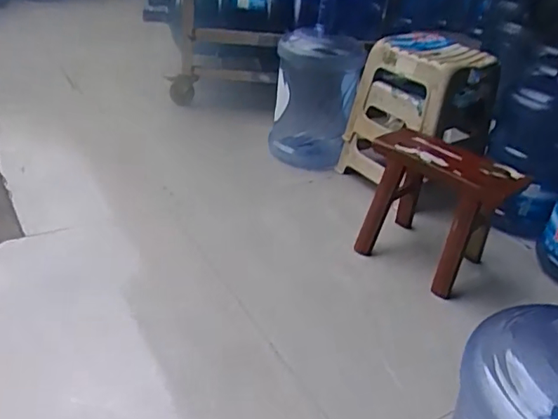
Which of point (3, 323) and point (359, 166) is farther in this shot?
point (359, 166)

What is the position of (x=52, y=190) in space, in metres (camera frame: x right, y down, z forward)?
(-0.653, -0.054, 1.593)

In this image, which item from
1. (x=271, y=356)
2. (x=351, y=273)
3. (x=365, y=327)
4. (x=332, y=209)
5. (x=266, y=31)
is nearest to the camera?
(x=271, y=356)

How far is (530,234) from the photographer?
156.7 cm

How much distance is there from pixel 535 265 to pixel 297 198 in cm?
62.1

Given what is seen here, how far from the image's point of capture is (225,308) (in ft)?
3.525

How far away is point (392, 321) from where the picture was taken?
1.189m

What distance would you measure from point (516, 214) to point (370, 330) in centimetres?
65.0

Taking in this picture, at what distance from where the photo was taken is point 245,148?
1.564 m

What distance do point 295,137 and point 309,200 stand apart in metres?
0.390

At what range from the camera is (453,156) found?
1292mm

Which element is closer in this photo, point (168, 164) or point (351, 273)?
point (351, 273)

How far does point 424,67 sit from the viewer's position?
1.503 meters

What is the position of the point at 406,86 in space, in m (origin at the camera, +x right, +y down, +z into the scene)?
(0.370, -0.357, 1.606)

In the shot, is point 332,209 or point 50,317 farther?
point 332,209

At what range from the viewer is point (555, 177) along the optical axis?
1500 millimetres

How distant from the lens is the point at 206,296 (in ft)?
3.630

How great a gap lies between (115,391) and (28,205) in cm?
79.6

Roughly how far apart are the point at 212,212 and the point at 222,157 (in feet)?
0.550

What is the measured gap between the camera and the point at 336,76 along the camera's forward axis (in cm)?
176.1

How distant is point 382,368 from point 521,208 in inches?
28.59

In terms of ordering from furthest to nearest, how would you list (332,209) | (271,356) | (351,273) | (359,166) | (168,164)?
(359,166), (168,164), (332,209), (351,273), (271,356)

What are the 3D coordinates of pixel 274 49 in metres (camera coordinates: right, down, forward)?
(-0.019, -0.604, 2.083)
